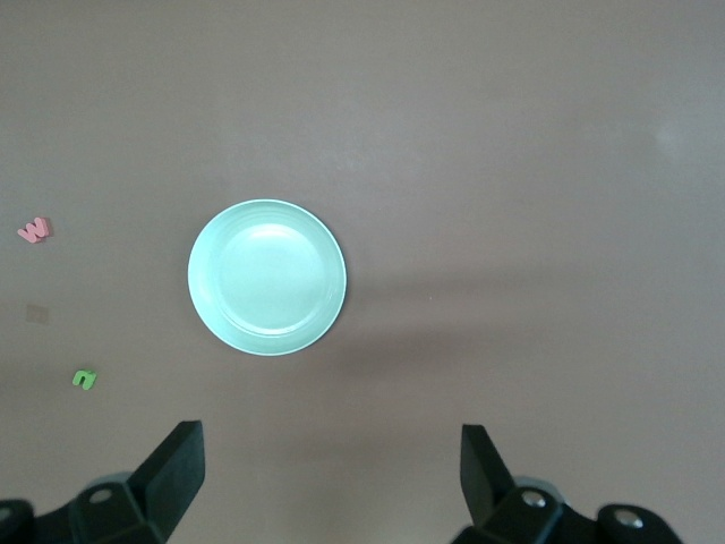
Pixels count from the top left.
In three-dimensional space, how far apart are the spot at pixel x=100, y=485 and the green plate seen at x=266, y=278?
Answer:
Approx. 469 mm.
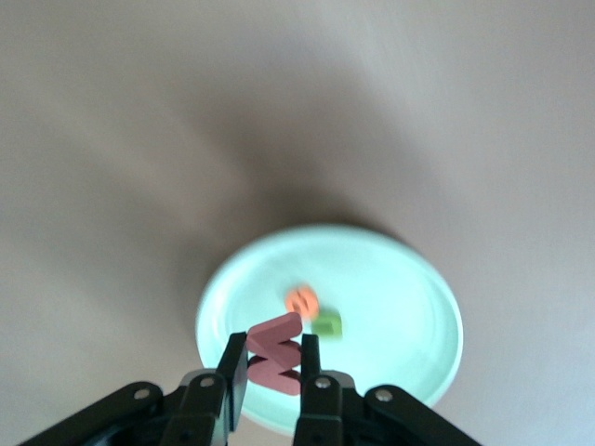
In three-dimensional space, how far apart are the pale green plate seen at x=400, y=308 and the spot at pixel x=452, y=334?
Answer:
Approx. 42 mm.
